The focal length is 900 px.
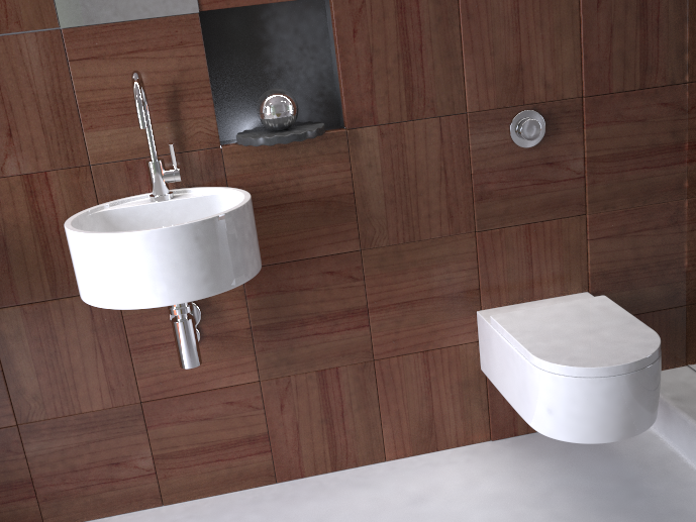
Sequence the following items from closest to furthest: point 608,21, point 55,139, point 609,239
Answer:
point 55,139, point 608,21, point 609,239

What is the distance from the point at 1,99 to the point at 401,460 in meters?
1.41

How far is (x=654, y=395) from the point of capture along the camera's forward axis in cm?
204

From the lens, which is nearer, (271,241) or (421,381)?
(271,241)

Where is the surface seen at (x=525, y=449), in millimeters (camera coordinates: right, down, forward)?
(506, 538, 2515)

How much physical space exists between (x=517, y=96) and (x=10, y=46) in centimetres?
123

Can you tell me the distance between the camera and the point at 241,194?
6.88 feet

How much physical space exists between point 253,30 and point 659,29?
105cm

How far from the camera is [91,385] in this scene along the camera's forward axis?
2.34 metres

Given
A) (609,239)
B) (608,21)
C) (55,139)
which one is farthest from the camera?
(609,239)

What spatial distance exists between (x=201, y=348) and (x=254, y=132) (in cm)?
58

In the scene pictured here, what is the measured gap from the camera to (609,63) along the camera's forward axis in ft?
7.67

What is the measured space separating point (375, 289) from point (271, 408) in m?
0.43

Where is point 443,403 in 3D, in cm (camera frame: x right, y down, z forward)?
(27, 41, 253)

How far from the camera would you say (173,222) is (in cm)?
218

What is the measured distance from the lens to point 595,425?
2.01 metres

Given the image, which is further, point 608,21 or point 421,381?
point 421,381

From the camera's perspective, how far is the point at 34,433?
2344 millimetres

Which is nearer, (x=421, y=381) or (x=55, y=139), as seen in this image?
(x=55, y=139)

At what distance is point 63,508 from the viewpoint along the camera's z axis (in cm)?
241

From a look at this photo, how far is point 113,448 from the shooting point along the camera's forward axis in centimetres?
239

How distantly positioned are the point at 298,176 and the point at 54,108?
1.97ft

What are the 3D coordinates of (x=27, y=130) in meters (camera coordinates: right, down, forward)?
(-0.75, -0.31, 2.15)
